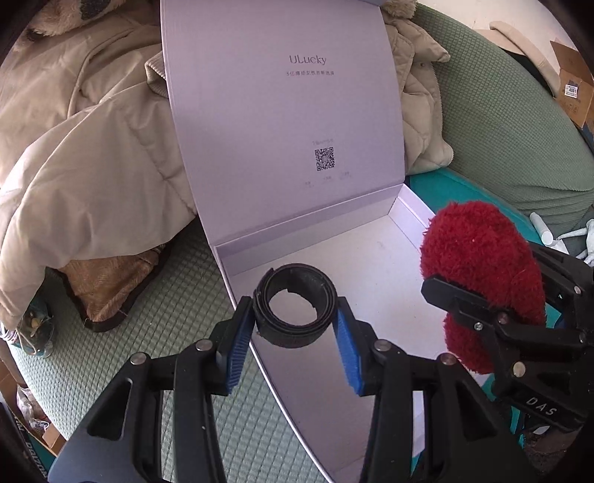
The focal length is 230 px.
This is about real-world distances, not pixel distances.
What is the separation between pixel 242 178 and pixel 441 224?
13.8cm

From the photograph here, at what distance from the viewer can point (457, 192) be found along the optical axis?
345 millimetres

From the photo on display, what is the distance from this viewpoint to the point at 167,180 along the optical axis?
0.480 ft

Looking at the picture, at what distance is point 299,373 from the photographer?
0.576ft

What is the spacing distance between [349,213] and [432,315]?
14.9 centimetres

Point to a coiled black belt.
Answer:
(297, 323)

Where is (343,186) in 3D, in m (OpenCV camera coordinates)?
(0.047, -0.051, 0.210)

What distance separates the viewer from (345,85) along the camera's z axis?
17.0 cm

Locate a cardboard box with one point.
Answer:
[575,89]

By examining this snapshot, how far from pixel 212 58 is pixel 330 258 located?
0.22 metres

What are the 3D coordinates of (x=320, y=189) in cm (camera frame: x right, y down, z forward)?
(2.4, -4.5, 20.0)

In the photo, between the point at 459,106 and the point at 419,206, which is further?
the point at 459,106

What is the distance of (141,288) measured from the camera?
20.3 cm

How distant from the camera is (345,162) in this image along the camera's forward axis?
0.20 m

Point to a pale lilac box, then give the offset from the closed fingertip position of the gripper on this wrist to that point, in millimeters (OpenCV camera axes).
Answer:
[375, 256], offset (94, -15, 119)

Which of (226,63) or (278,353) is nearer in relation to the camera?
(226,63)

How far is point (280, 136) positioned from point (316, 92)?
0.168 ft

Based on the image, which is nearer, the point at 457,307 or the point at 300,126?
the point at 457,307

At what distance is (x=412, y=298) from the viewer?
22.1 centimetres

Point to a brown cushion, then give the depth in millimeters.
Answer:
[108, 290], 175 millimeters

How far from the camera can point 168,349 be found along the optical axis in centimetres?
17.6
